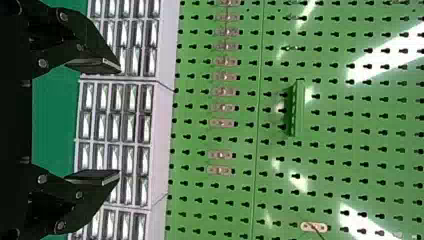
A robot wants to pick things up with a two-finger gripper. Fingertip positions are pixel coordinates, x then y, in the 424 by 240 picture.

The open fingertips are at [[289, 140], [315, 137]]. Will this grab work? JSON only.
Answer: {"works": false, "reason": "off_balance"}

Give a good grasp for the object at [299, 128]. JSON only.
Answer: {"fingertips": [[285, 112], [307, 112]]}

